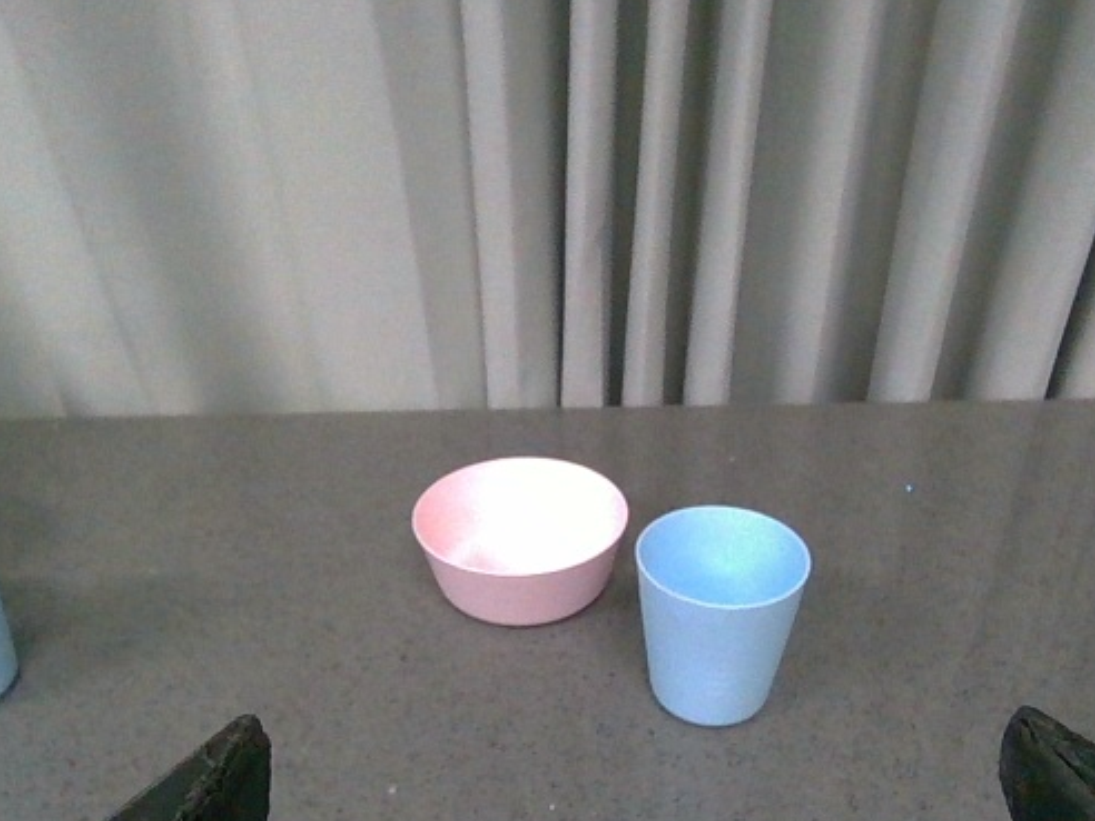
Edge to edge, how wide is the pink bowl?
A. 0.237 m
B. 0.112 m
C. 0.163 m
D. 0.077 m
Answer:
B
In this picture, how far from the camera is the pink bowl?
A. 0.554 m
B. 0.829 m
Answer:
A
